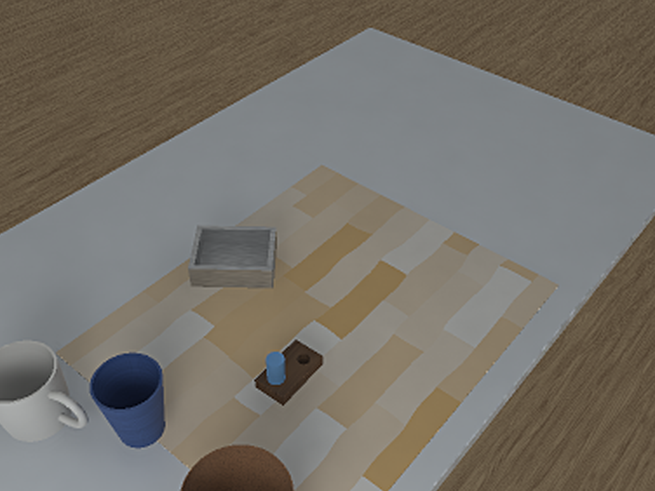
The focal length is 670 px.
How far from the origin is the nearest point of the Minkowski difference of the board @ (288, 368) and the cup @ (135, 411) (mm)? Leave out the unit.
111

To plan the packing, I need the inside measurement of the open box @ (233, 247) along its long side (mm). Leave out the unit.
100

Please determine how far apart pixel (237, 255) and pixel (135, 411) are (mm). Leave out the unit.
337

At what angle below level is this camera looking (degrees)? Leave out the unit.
43

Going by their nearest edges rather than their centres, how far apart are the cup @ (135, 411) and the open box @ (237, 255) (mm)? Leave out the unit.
197

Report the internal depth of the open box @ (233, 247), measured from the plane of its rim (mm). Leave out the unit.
27

